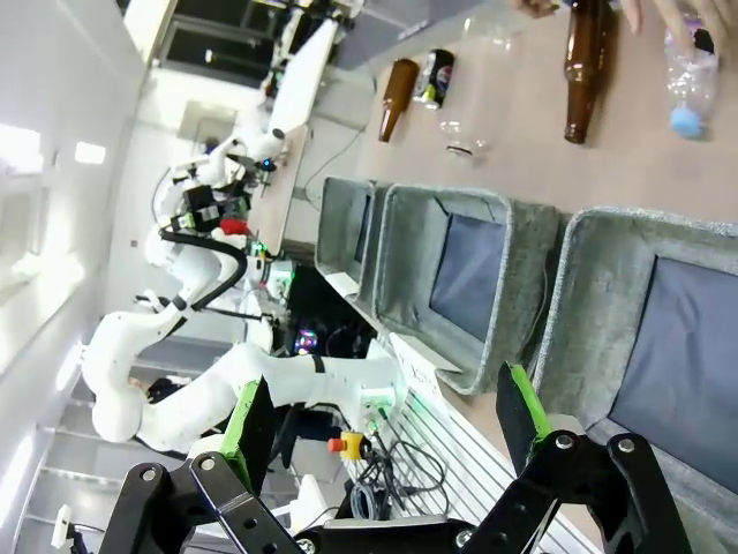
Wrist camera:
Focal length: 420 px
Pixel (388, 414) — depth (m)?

0.993m

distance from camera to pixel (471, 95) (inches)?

25.7in

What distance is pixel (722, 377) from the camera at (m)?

0.252m

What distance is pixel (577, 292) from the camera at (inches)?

13.5in

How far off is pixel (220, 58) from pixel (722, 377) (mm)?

5726mm

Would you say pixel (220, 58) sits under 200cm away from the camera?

No

